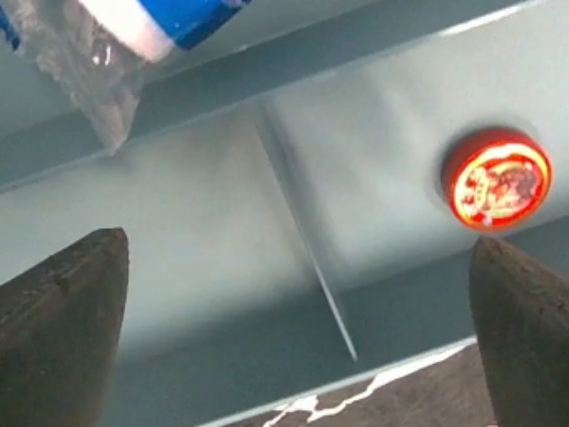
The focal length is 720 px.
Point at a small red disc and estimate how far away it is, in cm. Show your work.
Location: (498, 174)
Opposite edges: (448, 199), (546, 157)
Span in the image = sqrt((546 - 448)^2 + (199 - 157)^2) = 107 px
Actual span ≈ 2.5 cm
Depth = focal length * actual span / span in the image = 720 * 2.5 / 107 = 16.8 cm
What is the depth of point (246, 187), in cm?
17.2
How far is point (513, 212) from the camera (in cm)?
17.7
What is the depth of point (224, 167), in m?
0.169
